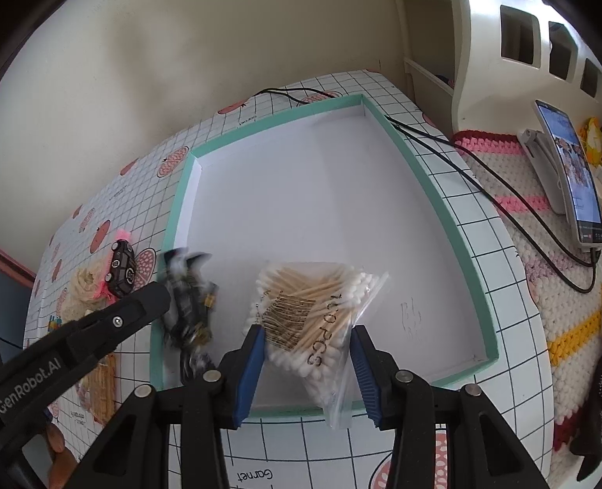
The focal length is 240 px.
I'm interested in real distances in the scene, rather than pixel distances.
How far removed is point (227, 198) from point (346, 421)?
0.785ft

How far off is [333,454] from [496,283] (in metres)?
0.176

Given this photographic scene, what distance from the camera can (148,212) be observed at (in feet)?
1.010

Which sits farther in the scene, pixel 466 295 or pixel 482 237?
pixel 482 237

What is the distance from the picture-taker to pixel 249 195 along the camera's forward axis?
0.249 meters

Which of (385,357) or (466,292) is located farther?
(466,292)

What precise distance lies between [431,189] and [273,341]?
16.0cm

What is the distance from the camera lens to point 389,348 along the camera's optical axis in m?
0.139

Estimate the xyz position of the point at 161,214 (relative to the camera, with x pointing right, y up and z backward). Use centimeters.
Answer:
(-19.4, 4.7, -29.3)

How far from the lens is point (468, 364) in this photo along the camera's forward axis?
0.377 feet

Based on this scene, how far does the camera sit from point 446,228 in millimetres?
154

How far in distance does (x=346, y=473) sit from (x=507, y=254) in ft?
0.702

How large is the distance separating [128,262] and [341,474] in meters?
0.313

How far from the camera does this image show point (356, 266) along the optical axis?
0.570ft

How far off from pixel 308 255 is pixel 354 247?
37mm

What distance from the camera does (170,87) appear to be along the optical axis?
42.4cm

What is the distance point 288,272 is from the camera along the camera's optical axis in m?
0.156

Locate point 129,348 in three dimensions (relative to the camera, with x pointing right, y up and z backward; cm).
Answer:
(-19.1, -10.8, -19.4)

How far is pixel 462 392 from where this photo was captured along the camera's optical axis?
0.057 metres

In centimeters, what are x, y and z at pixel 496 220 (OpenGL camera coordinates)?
(17.9, 2.8, -16.5)

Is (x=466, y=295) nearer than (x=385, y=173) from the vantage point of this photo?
Yes

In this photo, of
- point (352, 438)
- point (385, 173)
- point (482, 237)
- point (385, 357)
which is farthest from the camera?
point (385, 173)

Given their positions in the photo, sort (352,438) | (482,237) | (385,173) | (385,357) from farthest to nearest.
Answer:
(385,173), (482,237), (352,438), (385,357)
